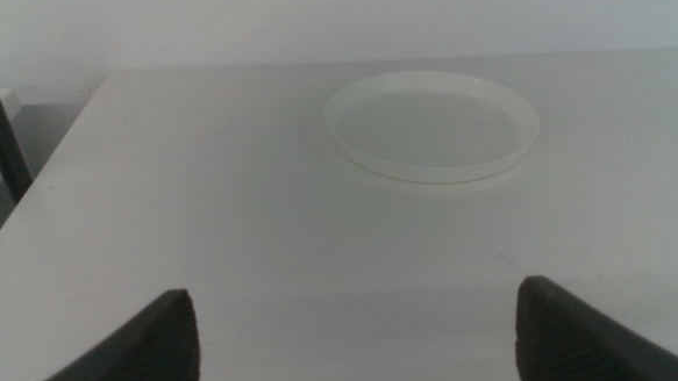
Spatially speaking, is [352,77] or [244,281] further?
[352,77]

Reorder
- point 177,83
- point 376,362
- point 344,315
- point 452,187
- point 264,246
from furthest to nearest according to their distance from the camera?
point 177,83 > point 452,187 > point 264,246 > point 344,315 > point 376,362

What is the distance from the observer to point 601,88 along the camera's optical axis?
0.54 metres

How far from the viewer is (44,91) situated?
608 mm

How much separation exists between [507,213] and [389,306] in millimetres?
124

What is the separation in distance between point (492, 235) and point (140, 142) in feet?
1.02

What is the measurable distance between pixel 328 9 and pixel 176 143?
0.756ft

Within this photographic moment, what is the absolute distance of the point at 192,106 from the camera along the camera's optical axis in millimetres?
529

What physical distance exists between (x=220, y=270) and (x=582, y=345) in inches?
10.59

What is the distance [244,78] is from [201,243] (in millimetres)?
279

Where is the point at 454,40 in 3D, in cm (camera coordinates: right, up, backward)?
(13.2, 17.2, -59.9)

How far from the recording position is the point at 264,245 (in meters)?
0.35

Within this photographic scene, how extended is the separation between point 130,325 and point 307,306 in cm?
21.3

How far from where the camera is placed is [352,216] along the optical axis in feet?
1.22

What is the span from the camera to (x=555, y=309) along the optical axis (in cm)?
9.9

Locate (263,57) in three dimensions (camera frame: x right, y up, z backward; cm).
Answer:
(-8.6, 15.1, -60.0)

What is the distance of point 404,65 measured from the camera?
603 millimetres

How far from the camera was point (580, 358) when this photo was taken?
9.1cm

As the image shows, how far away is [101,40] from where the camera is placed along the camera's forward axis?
57.9 cm

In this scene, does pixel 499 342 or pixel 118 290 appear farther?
pixel 118 290

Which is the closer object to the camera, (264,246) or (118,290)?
(118,290)

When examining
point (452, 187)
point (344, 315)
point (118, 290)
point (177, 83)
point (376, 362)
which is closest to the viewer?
point (376, 362)

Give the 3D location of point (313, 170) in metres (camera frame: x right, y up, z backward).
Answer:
(-0.021, 0.016, -0.425)
